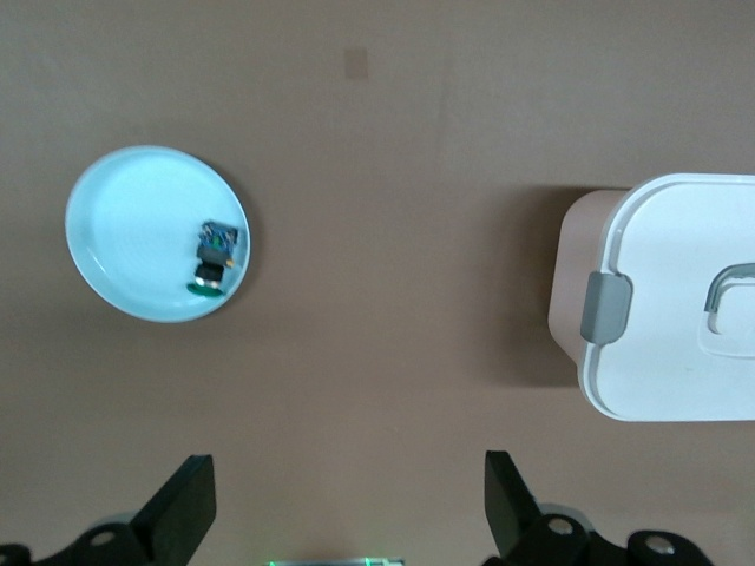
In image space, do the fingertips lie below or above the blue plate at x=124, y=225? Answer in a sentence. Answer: In the photo, the fingertips are below the blue plate at x=124, y=225.
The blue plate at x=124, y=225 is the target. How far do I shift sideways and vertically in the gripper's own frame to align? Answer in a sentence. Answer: In the end effector's frame, pointing the fingers straight at the blue plate at x=124, y=225 calls for a shift of 0.267 m to the left and 0.100 m up.
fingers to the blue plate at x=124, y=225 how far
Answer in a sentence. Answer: Measured from the fingertips, the blue plate at x=124, y=225 is 0.440 m away.
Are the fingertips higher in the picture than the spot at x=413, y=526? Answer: Yes.
